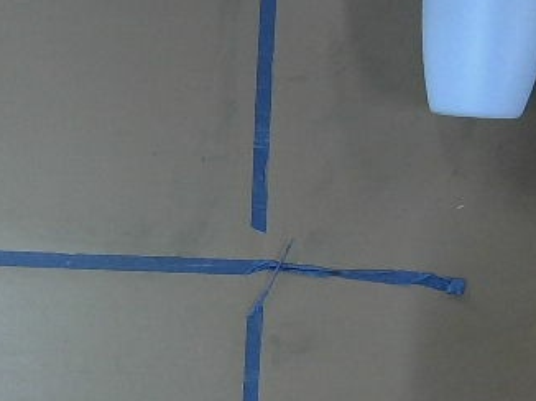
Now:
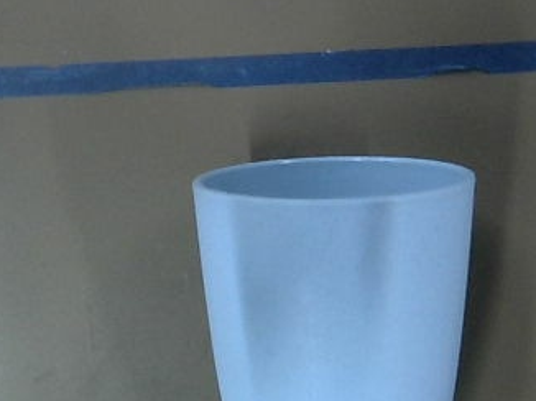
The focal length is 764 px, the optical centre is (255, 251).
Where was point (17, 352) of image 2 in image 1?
[298, 32]
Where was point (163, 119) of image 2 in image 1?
out of view
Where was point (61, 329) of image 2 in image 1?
[324, 21]
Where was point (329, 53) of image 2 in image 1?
out of view
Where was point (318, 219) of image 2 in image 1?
out of view
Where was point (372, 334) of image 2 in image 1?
out of view
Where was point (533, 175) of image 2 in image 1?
out of view
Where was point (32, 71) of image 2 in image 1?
out of view
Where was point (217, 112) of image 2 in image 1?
out of view
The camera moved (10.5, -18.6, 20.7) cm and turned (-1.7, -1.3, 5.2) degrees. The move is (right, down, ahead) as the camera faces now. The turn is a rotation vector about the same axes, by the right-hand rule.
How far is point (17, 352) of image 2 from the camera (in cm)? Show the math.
Match in image 1: (298, 32)
Lens distortion: small
Corrected for the turn = (298, 32) rotated by (1.7, 1.3, -5.2) degrees = (295, 3)
Disparity in y = 3 - 352 = -349 px
Pixels from centre = 3 - 251 = -248 px
Depth = (focal length * move down - pixels from centre * move ahead) / disparity = (764 * (-18.6) - (-248) * 20.7) / (-349) = (-14210.4 - (-5133.6)) / (-349) = -9076.8 / (-349) = 26.0 cm
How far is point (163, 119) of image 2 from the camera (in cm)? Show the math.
Match in image 1: out of view, so can't triangulate
Estimated depth ≈ 25.0 cm
